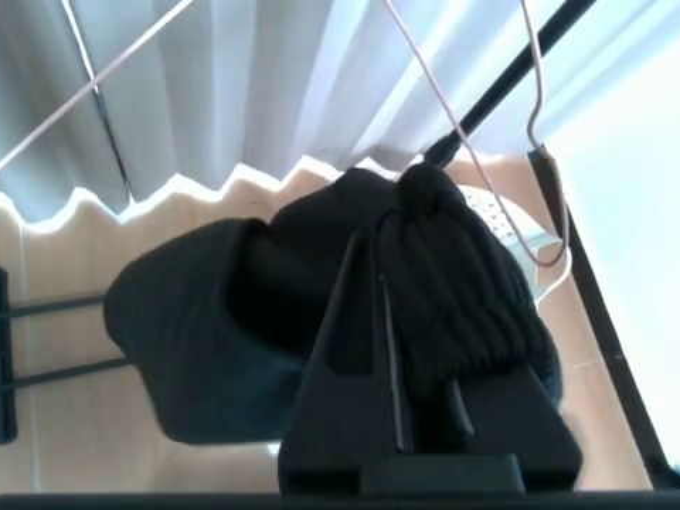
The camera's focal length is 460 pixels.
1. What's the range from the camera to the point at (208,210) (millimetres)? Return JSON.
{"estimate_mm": 1369}
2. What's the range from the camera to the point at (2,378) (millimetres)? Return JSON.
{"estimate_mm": 1077}
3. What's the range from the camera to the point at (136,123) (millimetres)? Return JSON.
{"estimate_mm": 1016}
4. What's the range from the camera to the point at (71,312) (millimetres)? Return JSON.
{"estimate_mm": 1183}
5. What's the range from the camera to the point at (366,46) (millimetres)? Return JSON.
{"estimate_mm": 1003}
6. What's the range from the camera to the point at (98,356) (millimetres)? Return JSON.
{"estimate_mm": 1167}
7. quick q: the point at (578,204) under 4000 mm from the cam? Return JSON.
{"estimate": true}
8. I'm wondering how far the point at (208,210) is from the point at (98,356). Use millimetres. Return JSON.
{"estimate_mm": 479}
